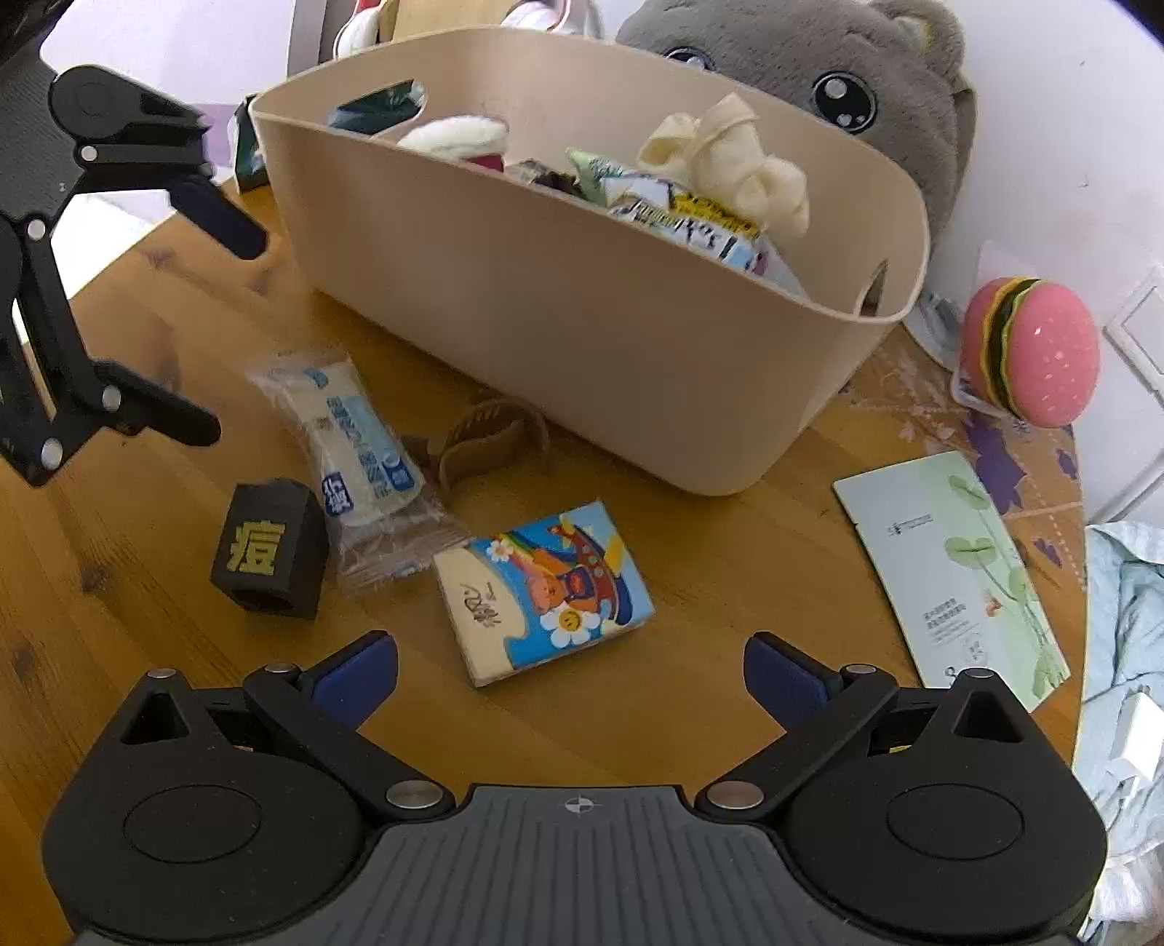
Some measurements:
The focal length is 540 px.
What's the minimum gripper opening that fits around the cartoon tissue pack? Round it. 0.07 m
Report the depth value at the green-printed sachet. Round it. 0.23 m
Which is nearer to us in this shot, the cartoon tissue pack or the grey plush toy? The cartoon tissue pack
Which is the far one, the beige basket or the round wooden table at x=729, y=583? The round wooden table
Which of the pink plush burger and the yellow character is the camera farther from? The pink plush burger
